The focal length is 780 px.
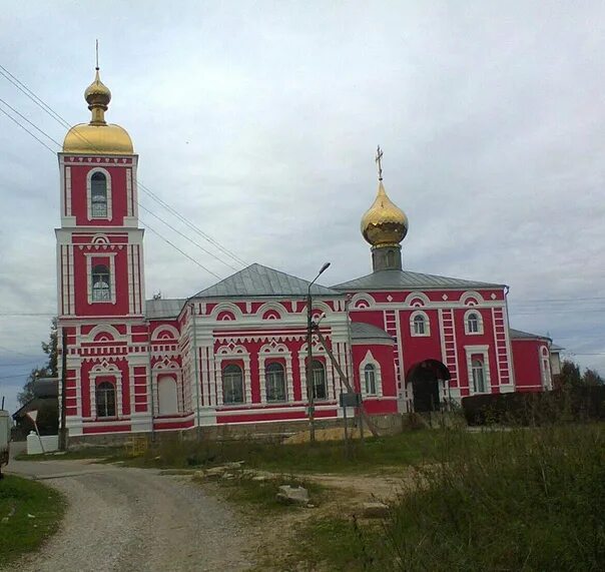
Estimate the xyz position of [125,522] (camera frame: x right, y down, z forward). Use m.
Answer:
(-2.58, 3.45, 11.30)

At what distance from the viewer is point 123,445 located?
32.0 meters

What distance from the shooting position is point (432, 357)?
119 feet

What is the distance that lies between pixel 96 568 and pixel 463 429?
4149 mm

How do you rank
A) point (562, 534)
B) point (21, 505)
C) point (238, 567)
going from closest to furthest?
1. point (562, 534)
2. point (238, 567)
3. point (21, 505)

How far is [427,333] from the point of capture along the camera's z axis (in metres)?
36.5

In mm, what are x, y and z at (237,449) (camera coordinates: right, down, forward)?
(-1796, 4539, 21562)

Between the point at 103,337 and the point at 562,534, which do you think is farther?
the point at 103,337

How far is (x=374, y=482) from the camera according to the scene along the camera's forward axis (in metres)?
14.2

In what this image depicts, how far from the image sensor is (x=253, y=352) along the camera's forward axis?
31.3m

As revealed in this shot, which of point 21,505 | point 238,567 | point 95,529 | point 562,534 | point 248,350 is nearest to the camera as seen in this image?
point 562,534

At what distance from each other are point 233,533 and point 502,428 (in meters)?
3.88

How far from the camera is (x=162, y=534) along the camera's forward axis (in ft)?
33.2

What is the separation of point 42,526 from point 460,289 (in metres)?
28.5

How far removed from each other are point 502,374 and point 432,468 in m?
30.1

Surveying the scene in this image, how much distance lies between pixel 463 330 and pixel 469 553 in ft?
104

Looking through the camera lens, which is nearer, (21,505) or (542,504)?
(542,504)

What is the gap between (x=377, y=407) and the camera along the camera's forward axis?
106 feet

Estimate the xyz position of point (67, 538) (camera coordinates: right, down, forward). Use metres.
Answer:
(-3.09, 3.32, 10.21)

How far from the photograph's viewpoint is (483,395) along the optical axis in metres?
32.7

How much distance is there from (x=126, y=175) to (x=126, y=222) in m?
2.14

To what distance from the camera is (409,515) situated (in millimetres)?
7508

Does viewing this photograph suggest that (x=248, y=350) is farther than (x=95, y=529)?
Yes
